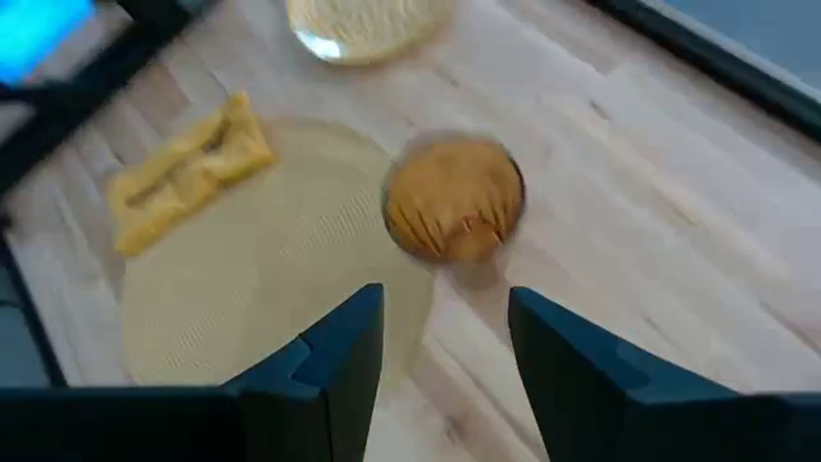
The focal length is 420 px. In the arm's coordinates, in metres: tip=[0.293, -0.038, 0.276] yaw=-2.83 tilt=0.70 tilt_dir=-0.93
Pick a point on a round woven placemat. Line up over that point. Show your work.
Round woven placemat: pixel (277, 250)
Where the gripper would land: (505, 342)
Gap right in the picture ≈ -0.237 m
Gap up in the picture ≈ 0.097 m
Picture right, in the arm's axes = (cos(yaw), sin(yaw)) = (cos(-2.83), sin(-2.83)) = (-0.952, -0.307)
Picture up, in the arm's axes = (-sin(yaw), cos(yaw)) = (0.307, -0.952)
Move = gap right · picture right + gap up · picture up = -0.237 · (-0.952, -0.307) + 0.097 · (0.307, -0.952) = (0.255, -0.020) m
New position = tip + move = (0.293, -0.038) + (0.255, -0.020) = (0.548, -0.058) m
Distance to move = √(0.255² + (-0.020)²) = 0.256 m
Lined up before moving (within 0.02 m)? 0.256 ≥ 0.02, so no
